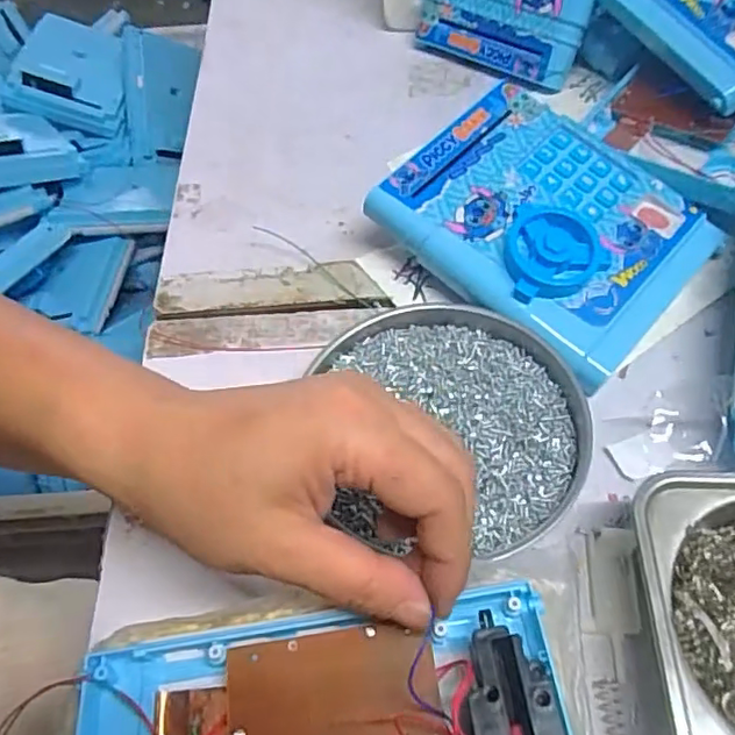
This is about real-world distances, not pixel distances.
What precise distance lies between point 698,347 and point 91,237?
2.121 feet

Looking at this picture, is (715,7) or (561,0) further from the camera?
(561,0)

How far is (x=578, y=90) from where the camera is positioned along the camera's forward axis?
1.571 feet

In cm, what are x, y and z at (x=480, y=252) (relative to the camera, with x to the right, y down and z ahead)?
(6.0, -6.0, 34.1)

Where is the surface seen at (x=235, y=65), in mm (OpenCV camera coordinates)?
(-105, -243, 531)

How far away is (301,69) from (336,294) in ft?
0.829

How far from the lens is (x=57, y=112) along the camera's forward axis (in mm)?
806

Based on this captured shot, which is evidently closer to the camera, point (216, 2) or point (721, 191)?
point (721, 191)

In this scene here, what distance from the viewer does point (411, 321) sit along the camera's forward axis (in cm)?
34.7

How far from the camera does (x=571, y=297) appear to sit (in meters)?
0.330

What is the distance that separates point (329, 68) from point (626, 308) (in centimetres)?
33.1

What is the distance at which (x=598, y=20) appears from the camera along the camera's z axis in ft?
1.519

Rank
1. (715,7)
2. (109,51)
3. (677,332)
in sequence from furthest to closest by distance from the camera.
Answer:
(109,51) → (715,7) → (677,332)

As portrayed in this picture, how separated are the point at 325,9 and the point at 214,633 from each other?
528 millimetres

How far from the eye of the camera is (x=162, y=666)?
0.801 ft

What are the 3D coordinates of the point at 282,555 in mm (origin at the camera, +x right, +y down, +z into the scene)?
(-27, 60, 210)

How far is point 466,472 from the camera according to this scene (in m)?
0.227

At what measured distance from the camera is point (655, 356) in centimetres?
34.5

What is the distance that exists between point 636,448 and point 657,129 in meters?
0.223

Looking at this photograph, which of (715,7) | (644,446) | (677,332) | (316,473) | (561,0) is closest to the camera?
(316,473)

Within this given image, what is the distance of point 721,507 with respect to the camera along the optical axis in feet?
0.838

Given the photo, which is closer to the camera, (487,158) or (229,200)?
(487,158)

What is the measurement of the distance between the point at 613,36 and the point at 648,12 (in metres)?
0.051
